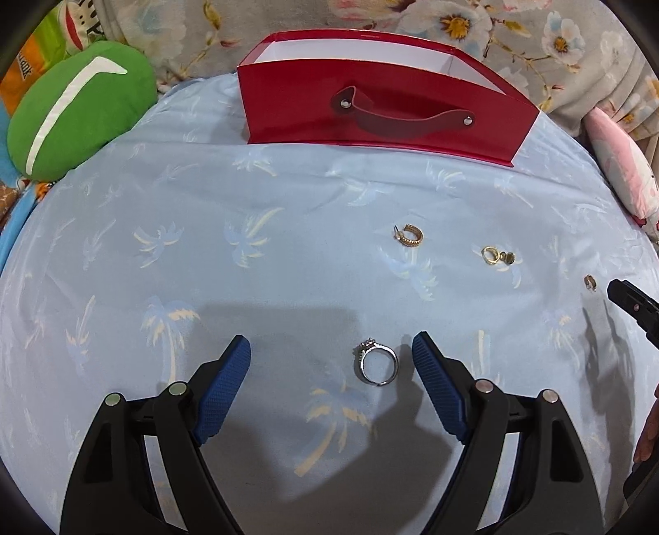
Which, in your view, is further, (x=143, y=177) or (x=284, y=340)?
(x=143, y=177)

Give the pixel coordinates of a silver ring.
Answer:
(377, 364)

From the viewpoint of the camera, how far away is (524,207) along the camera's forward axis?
0.660 feet

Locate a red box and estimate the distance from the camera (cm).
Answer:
(383, 99), 19.3 cm

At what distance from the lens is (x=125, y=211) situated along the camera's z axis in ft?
0.58

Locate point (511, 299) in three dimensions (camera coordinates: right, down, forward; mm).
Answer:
(125, 22, 140)

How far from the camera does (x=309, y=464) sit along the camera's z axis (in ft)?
0.29

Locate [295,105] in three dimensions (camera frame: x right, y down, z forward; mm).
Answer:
(-31, -149, 197)

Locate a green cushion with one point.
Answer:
(78, 119)

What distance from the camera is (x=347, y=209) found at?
178 millimetres

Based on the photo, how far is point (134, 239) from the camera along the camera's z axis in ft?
0.52

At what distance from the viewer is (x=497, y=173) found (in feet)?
0.74

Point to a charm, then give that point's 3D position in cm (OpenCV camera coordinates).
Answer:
[496, 256], at (12.5, -0.8, 16.0)

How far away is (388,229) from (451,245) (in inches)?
1.86

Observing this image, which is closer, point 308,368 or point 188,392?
point 188,392

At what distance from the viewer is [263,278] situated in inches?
5.68

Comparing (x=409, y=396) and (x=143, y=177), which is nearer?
(x=409, y=396)

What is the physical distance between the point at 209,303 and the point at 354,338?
83mm

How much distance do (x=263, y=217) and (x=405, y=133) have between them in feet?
0.47

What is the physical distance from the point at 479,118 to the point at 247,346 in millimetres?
291

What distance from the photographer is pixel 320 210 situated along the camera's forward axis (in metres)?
0.18
